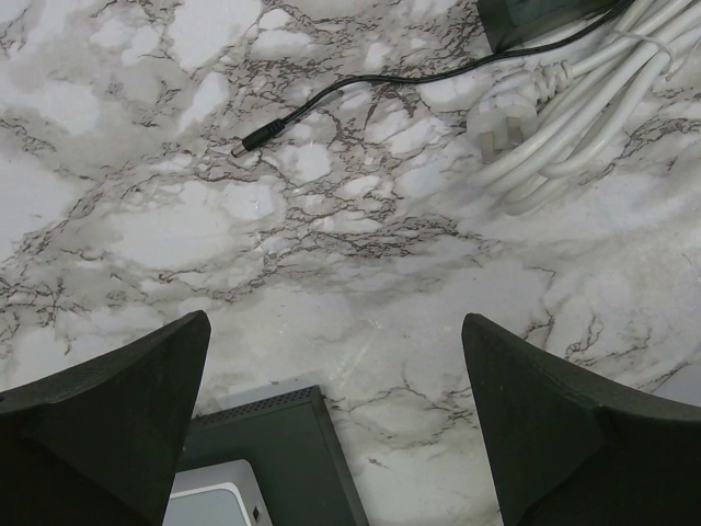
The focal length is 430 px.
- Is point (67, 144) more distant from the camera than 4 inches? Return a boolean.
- true
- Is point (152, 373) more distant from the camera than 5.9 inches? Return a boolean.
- false
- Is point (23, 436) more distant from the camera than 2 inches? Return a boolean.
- true
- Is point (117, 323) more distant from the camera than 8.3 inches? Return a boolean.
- true
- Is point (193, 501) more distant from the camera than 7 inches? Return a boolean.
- true
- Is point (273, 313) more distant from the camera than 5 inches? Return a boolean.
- true
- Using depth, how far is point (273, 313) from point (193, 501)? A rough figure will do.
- 5 inches
